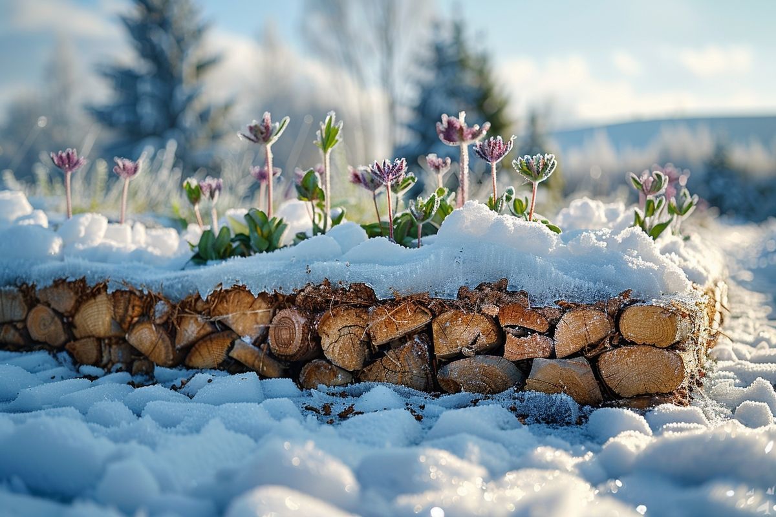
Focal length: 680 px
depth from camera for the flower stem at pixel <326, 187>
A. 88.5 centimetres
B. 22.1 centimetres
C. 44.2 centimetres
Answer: A
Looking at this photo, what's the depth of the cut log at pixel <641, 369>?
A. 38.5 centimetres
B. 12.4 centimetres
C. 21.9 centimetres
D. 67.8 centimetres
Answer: D
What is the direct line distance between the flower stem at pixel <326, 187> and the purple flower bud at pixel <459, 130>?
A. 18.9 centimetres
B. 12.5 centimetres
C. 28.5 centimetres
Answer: A
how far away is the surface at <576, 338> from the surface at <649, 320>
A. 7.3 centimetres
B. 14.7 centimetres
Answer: A
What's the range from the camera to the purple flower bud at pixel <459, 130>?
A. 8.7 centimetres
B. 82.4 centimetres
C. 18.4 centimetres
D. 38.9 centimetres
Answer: B
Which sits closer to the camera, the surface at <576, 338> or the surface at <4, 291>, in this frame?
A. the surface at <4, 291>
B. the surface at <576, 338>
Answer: B
